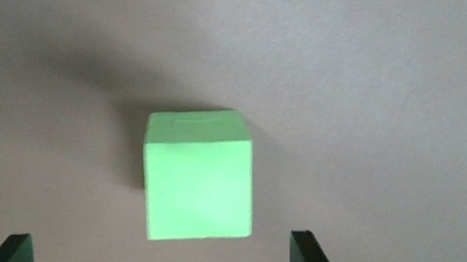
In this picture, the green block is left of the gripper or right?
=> Right.
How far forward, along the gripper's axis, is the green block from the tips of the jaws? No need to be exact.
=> 3 inches.
